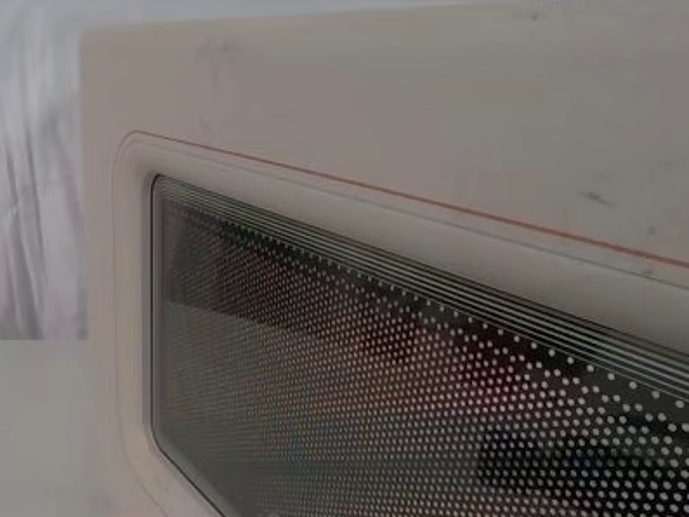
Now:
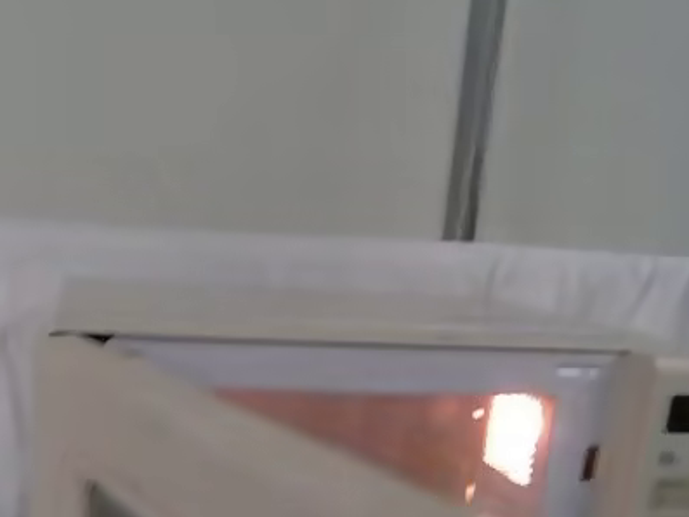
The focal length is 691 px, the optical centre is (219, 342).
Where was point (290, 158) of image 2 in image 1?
out of view
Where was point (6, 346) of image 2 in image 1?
[56, 130]
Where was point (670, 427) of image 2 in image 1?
out of view
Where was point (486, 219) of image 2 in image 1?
out of view
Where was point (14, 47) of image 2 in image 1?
out of view
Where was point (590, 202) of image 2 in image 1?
out of view
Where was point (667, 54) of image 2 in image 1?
out of view
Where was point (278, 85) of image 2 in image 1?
out of view
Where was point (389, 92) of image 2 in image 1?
out of view
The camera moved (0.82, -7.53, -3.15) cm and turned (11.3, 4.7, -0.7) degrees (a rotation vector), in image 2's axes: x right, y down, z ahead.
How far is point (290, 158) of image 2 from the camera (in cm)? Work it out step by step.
Same point in image 1: out of view, so can't triangulate
Depth ≈ 85.5 cm
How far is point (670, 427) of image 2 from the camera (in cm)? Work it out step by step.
Same point in image 1: out of view, so can't triangulate
Depth ≈ 41.2 cm
